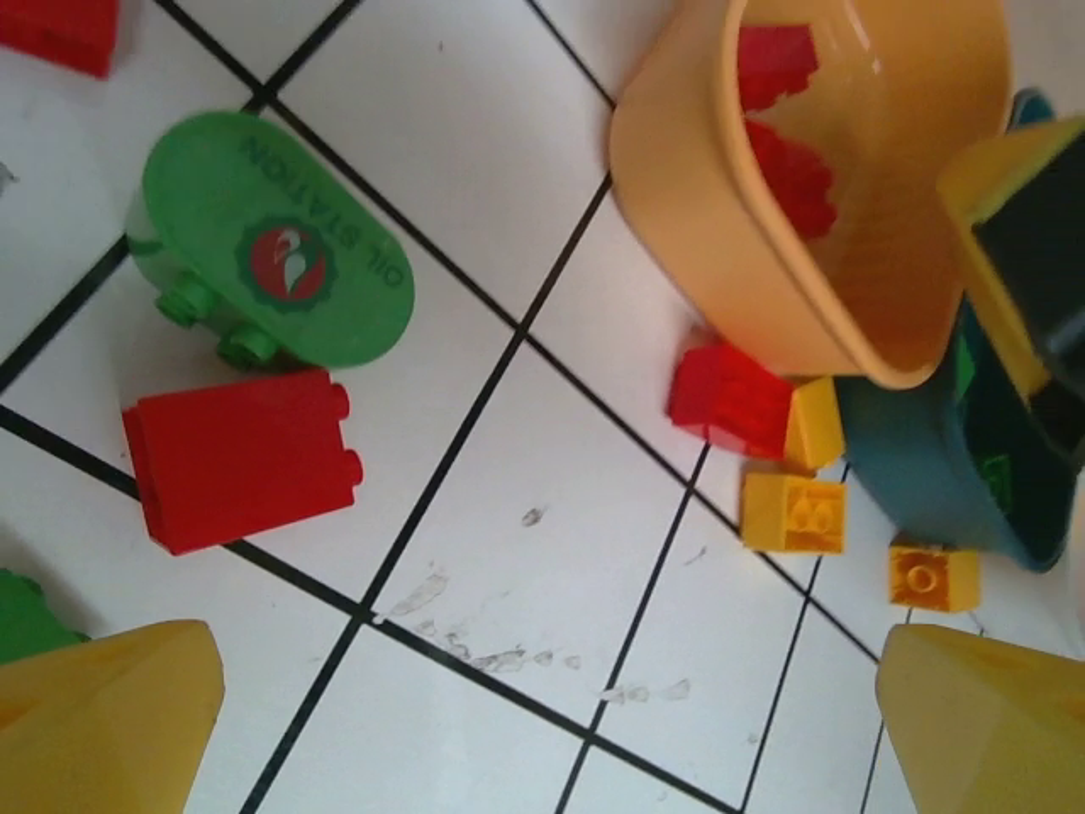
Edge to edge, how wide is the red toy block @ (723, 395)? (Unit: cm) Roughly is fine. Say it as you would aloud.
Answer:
four centimetres
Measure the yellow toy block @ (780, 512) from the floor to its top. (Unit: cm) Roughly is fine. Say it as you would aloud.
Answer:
two centimetres
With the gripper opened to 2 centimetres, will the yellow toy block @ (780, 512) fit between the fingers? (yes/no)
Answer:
no
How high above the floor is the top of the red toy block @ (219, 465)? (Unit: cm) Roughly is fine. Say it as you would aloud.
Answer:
three centimetres
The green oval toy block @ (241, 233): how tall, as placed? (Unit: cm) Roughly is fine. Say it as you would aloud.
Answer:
three centimetres
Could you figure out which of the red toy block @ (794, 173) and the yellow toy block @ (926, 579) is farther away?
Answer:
the yellow toy block
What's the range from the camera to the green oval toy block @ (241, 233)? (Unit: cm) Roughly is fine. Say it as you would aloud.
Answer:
fourteen centimetres
